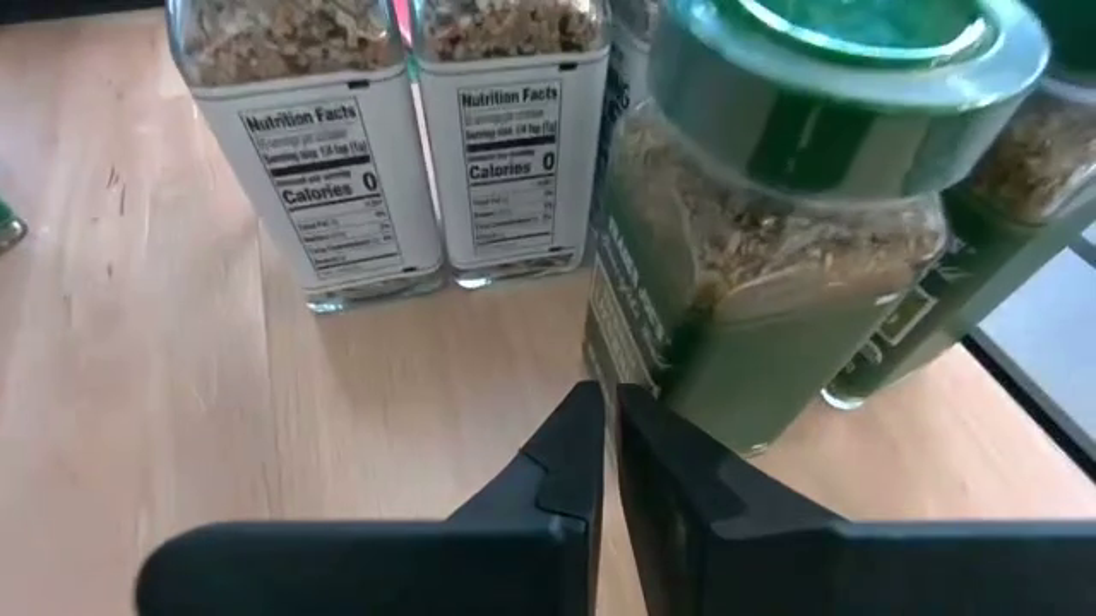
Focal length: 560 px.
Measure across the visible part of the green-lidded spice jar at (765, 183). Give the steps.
Real size ≈ 5.1 cm
Edges: (619, 125), (940, 252)
Size in the image = √((940 − 619)² + (252 − 125)²) = 345 px
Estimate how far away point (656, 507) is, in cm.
7.5
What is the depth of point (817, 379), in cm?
10.4
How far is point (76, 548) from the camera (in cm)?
16.6
